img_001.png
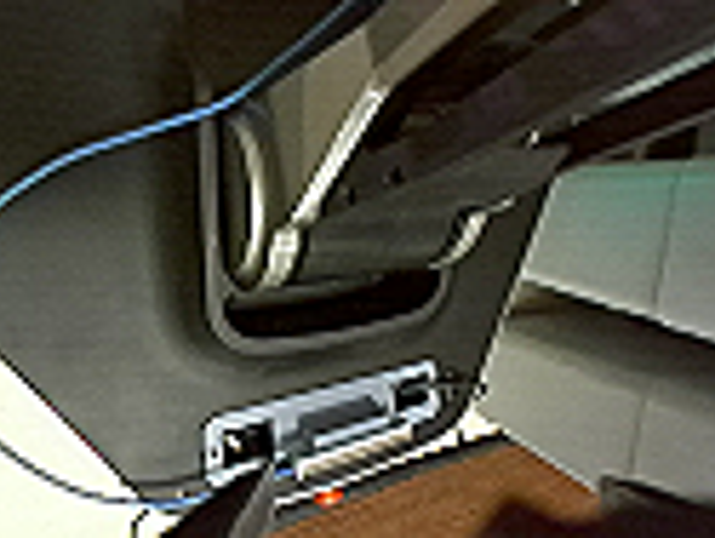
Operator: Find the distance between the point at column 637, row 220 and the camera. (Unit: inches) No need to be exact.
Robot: About 28in
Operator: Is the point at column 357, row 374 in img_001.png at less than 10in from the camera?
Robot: Nope
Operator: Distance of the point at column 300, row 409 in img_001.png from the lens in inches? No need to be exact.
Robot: About 16in
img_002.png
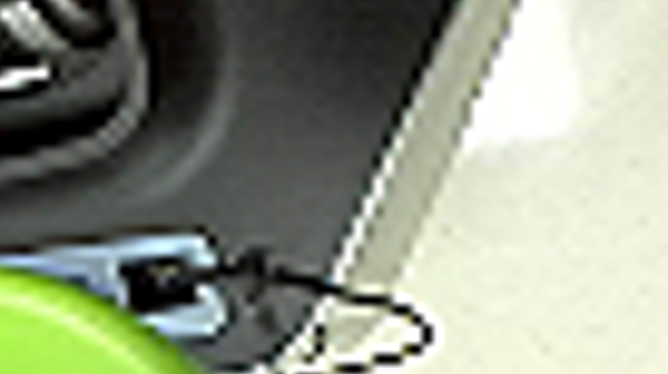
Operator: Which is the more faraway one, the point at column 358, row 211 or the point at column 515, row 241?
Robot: The point at column 515, row 241
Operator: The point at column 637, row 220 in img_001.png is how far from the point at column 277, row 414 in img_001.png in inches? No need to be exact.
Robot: About 22in
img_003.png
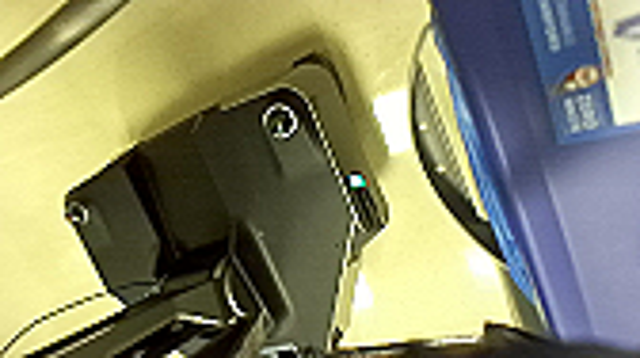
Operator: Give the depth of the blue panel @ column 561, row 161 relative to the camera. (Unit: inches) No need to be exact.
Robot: About 6in
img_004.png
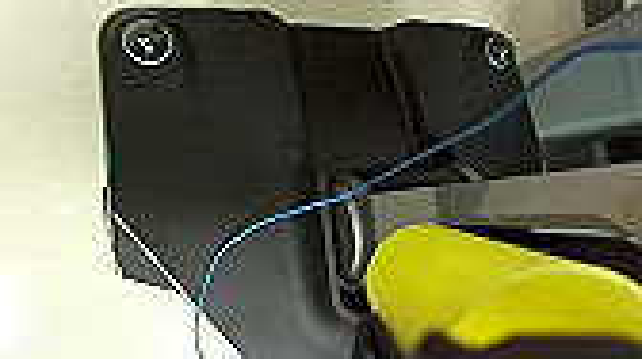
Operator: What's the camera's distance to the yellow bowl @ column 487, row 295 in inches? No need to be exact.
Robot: About 5in
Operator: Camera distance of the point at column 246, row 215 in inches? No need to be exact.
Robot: About 16in
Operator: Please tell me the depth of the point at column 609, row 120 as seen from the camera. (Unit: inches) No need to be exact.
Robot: About 27in
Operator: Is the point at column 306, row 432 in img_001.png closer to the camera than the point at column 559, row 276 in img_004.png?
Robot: Nope
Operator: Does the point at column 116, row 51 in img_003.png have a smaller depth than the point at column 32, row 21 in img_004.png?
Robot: Nope
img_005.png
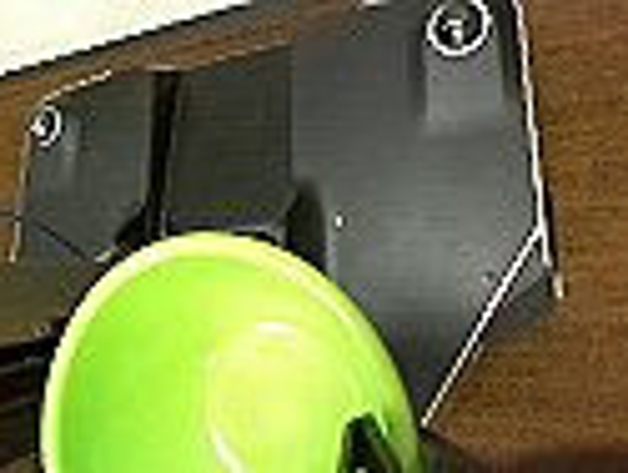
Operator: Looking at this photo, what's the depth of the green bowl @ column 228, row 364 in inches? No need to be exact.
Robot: About 7in
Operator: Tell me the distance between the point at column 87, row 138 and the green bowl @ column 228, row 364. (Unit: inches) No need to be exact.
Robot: About 21in
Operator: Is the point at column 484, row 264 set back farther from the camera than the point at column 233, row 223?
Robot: Nope
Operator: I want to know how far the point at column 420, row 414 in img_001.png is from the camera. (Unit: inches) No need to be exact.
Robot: About 19in
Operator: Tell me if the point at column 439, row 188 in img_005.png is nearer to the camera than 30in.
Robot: Yep
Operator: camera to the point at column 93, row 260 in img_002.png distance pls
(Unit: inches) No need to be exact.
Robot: About 17in
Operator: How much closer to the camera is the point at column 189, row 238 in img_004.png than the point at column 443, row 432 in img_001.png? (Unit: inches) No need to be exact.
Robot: 5in
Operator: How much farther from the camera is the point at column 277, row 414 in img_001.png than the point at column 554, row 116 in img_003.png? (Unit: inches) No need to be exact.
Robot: 10in
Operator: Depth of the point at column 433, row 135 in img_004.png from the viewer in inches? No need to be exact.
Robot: About 20in
